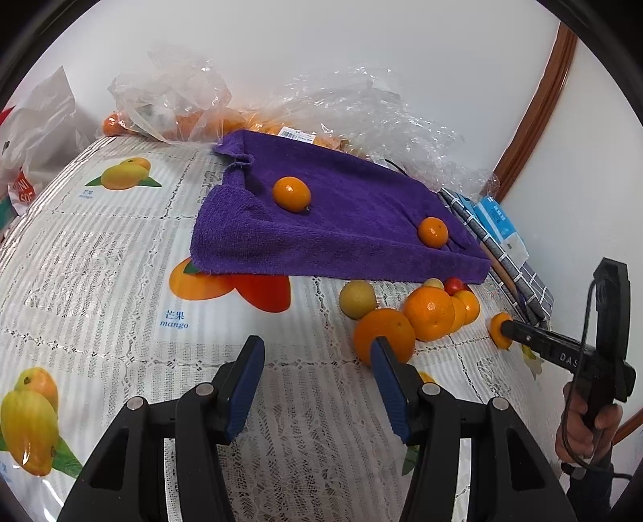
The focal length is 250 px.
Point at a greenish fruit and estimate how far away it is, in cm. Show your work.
Pixel: (358, 299)
Opposite edges: (340, 310), (373, 287)
Size in pixels = √((373 − 340)² + (310 − 287)²) = 40 px
Real size ≈ 2.7 cm
Depth = focal length × real size / size in pixels = 250 × 2.7 / 40 = 16.9 cm
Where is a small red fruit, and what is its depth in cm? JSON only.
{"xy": [454, 286], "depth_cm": 23.0}
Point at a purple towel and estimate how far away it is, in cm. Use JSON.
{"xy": [334, 217], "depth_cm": 25.1}
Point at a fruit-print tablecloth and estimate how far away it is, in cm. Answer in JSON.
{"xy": [121, 249], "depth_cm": 13.4}
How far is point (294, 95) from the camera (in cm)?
36.2
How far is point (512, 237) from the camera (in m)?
0.350
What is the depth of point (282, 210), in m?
0.221
